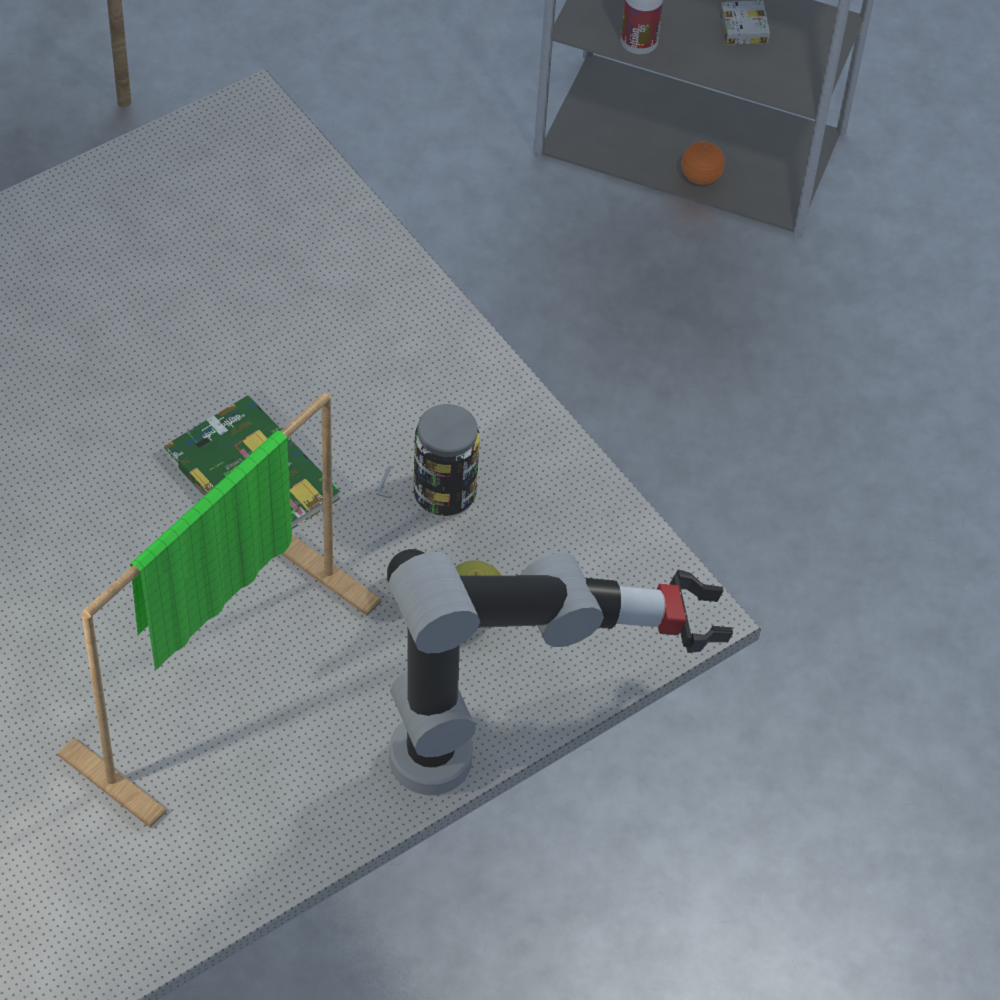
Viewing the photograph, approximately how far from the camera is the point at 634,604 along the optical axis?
3459 mm

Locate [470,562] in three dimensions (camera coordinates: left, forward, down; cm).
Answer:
(3.9, 362.2, 8.2)

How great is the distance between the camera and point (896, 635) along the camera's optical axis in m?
4.756

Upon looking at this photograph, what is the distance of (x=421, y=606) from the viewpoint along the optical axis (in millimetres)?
3181

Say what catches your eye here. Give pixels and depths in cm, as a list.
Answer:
- jar (446, 460): 364.1 cm

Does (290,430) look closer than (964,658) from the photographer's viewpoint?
Yes

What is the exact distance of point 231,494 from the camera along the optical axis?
10.754ft

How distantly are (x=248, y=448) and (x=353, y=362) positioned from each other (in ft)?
0.721

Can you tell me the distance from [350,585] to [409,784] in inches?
12.42

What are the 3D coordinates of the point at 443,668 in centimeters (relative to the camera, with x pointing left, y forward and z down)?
(6.8, 329.1, 20.1)

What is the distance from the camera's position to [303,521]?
146.96 inches

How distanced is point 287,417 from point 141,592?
0.623 m

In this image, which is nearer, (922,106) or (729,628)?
(729,628)

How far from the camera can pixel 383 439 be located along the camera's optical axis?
3.820m

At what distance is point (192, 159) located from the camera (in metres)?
4.106

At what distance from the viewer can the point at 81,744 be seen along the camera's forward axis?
11.499ft

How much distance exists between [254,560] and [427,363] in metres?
0.585

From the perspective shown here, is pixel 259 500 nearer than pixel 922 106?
Yes
